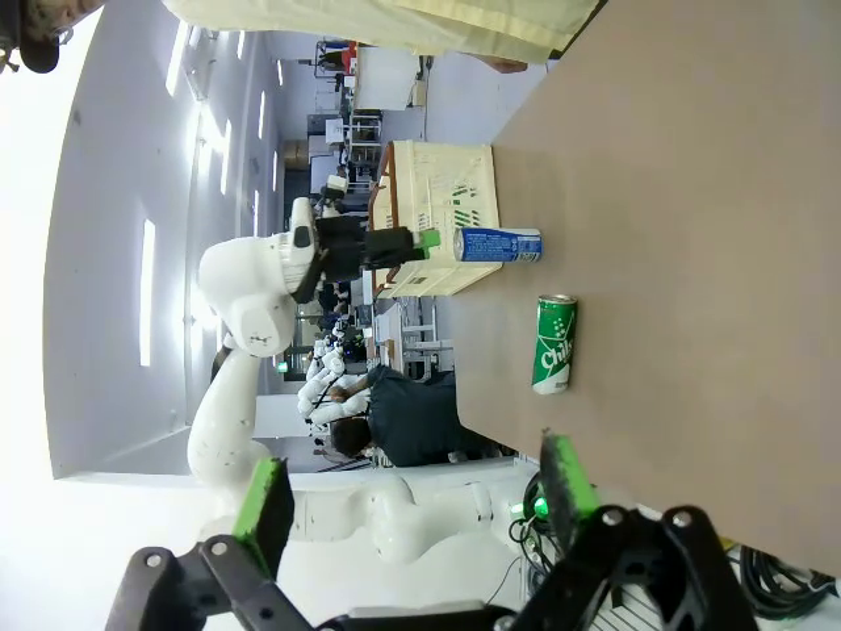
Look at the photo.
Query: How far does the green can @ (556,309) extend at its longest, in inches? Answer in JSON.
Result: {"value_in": 5.3}
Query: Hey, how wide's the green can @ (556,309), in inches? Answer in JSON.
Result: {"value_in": 1.9}
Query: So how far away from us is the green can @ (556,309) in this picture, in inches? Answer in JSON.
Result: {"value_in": 24.0}
